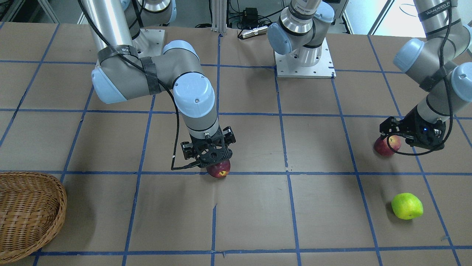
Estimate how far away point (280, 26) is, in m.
0.88
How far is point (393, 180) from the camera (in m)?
0.87
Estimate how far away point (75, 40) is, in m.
1.13
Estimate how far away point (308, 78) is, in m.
1.08
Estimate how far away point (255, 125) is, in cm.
95.2
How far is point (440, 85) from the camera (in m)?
0.58
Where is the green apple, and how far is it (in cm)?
(406, 206), 75.8 cm
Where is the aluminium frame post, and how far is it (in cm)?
(219, 7), 108.6 cm
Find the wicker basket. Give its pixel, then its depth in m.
(33, 205), 0.758 m
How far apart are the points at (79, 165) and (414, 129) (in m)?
1.01
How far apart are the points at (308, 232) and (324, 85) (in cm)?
60.0
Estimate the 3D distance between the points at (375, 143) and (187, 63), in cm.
73.7
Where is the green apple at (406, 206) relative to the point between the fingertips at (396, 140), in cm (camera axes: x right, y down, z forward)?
-1.3, 19.2, -6.9
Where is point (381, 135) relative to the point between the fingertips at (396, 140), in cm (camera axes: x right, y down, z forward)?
-5.5, -1.8, -1.2
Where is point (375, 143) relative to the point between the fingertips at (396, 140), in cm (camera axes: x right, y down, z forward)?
-1.4, 1.3, 9.5
